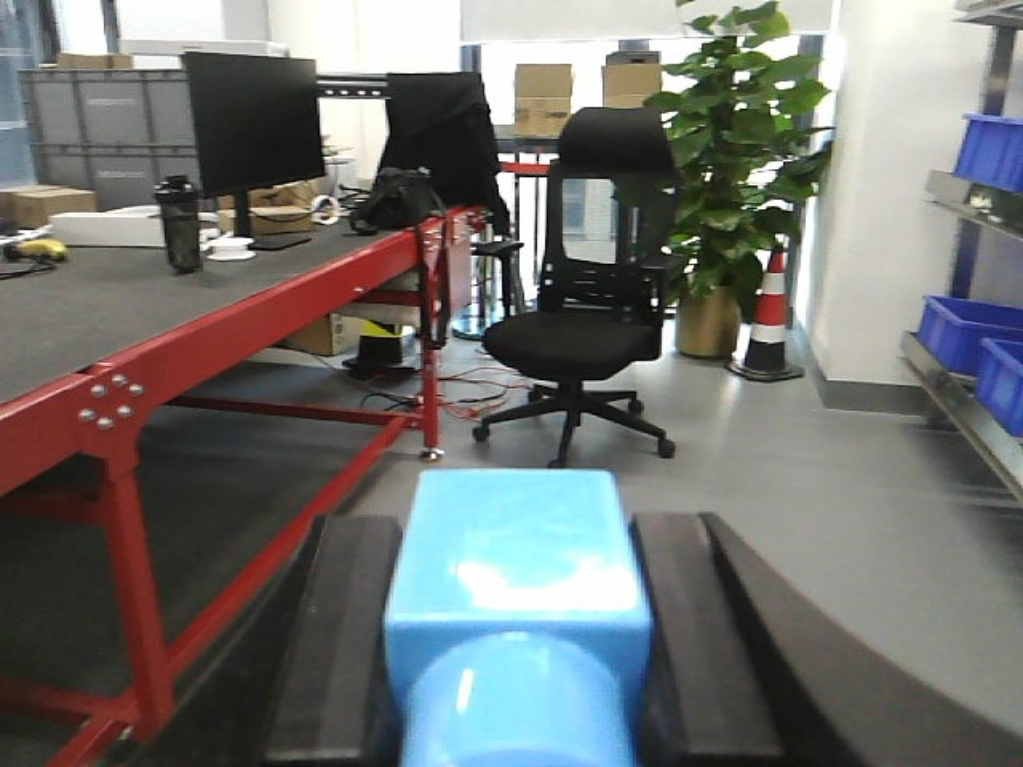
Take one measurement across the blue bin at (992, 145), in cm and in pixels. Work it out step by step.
True size: about 16.8 cm
Edges: (988, 185), (996, 116)
Size in pixels = sqrt((996 - 988)^2 + (185 - 116)^2) = 69 px
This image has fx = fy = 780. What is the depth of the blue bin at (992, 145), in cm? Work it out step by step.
Depth = focal length * true size / size in pixels = 780 * 16.8 / 69 = 189.9 cm
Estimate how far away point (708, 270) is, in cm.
316.1
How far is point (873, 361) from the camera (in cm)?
276.5
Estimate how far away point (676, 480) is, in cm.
237.5
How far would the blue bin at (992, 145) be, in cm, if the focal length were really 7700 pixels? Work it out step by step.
Depth = focal length * true size / size in pixels = 7700 * 16.8 / 69 = 1874.8 cm
